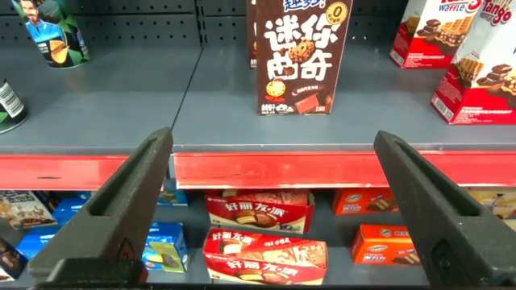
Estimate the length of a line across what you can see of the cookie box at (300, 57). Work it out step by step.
Real size: about 8.9 cm
Edge pixels: (257, 57), (341, 57)
Size in pixels = 341 - 257 = 84 px
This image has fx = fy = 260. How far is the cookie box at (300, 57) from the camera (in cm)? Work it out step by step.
Depth = focal length * real size / size in pixels = 260 * 8.9 / 84 = 27.5 cm
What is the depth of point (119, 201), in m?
0.081
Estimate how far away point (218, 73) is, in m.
0.416
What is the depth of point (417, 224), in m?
0.089
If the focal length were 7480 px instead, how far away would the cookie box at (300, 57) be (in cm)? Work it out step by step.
Depth = focal length * real size / size in pixels = 7480 * 8.9 / 84 = 792.5 cm
